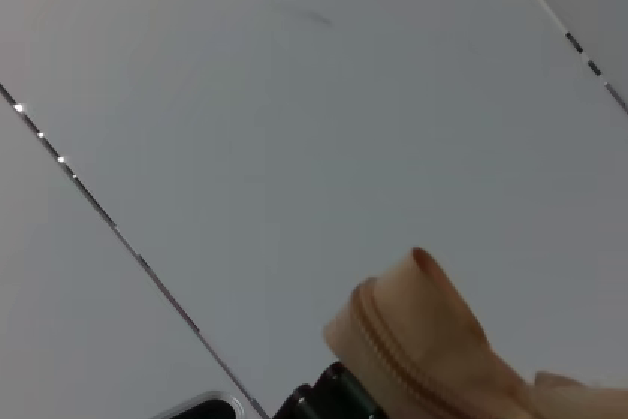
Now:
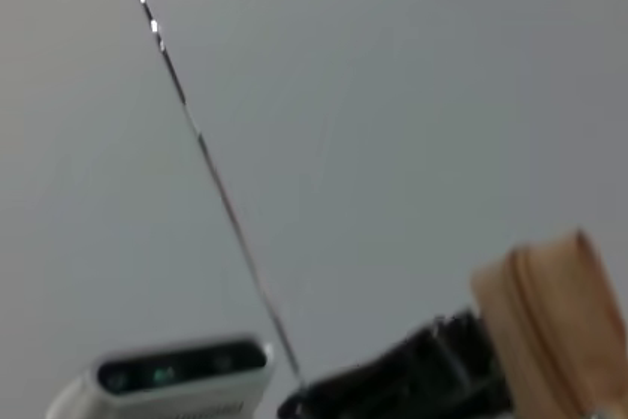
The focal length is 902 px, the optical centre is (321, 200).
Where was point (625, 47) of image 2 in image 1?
[502, 46]
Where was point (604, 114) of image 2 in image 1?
[502, 113]
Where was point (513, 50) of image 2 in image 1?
[400, 78]
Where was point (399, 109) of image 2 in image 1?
[311, 164]
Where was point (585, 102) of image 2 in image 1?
[481, 107]
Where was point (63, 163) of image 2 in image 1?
[0, 311]
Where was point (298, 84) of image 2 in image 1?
[207, 168]
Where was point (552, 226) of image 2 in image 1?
[487, 231]
